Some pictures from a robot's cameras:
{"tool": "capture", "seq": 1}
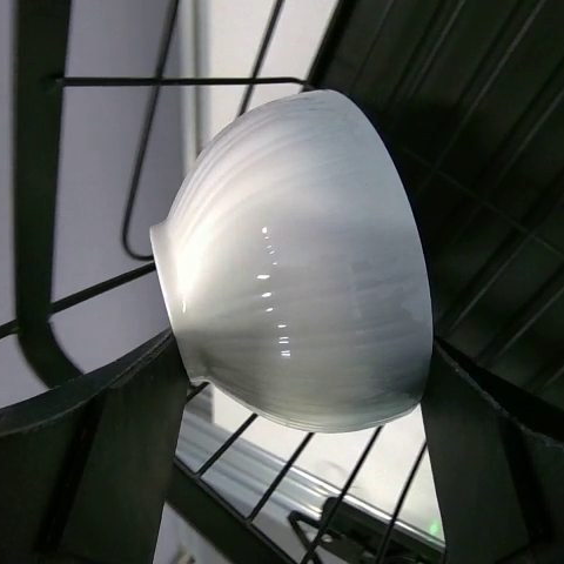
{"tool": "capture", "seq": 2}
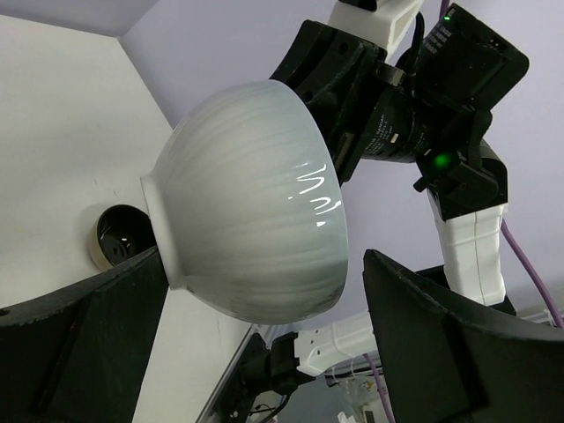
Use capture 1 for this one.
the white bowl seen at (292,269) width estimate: 2.8 inches.
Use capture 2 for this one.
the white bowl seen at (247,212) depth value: 4.6 inches.
